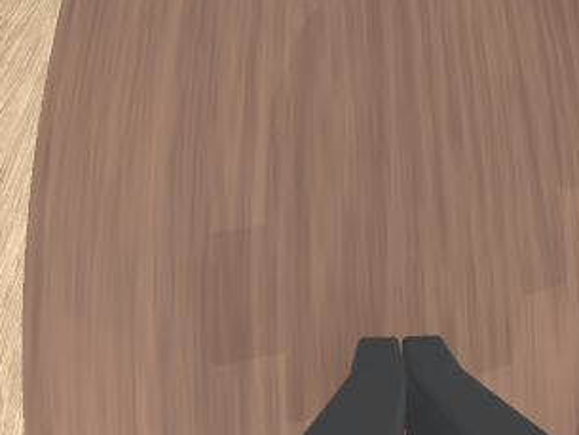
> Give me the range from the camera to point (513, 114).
~0.15 m.
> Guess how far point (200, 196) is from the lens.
~0.13 m.
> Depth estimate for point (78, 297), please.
~0.13 m.
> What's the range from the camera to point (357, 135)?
~0.14 m.
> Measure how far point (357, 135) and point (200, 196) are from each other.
~0.04 m.
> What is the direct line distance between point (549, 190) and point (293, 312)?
~0.08 m.
